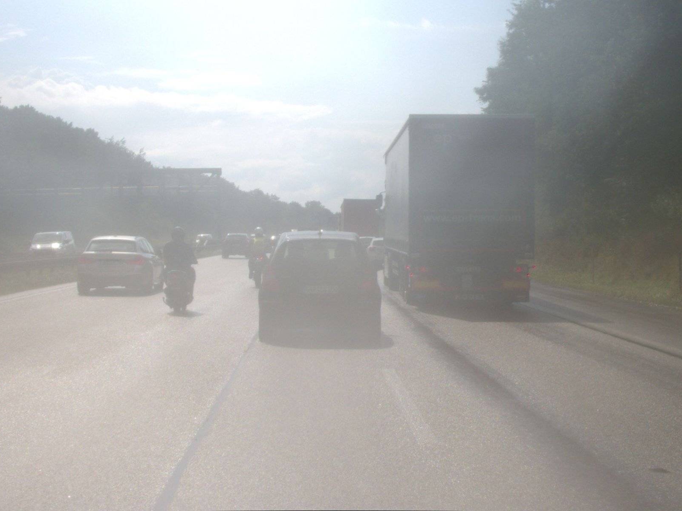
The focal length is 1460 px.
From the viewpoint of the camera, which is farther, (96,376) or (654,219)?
(654,219)

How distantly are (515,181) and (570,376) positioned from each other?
45.2ft

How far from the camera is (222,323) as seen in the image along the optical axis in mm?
24754

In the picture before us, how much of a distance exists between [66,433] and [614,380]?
6.58m

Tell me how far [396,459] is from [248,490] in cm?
148

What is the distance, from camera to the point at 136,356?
18.1 meters

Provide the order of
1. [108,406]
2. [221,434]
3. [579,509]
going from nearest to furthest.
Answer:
[579,509] → [221,434] → [108,406]

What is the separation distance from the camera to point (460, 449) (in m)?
10.3

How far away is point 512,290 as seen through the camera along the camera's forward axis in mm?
29550

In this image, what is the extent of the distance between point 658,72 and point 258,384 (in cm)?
3851

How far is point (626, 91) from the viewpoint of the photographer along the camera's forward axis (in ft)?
168

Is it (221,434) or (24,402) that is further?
(24,402)

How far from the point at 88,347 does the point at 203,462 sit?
9864 millimetres

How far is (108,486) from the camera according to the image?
883 centimetres

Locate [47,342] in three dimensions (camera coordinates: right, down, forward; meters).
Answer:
(-4.00, 1.18, 19.86)

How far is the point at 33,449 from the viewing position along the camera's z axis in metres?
10.2

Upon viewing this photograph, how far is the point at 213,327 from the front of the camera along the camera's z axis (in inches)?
907

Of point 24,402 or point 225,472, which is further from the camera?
point 24,402

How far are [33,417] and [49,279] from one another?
2957cm

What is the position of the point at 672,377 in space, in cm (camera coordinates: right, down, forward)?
(359, 131, 1585)

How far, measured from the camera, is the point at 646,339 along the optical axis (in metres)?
21.7

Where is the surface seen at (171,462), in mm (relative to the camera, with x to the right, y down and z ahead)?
(-1127, 1374, 9732)

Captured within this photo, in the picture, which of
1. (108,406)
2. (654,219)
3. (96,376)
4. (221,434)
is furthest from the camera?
(654,219)
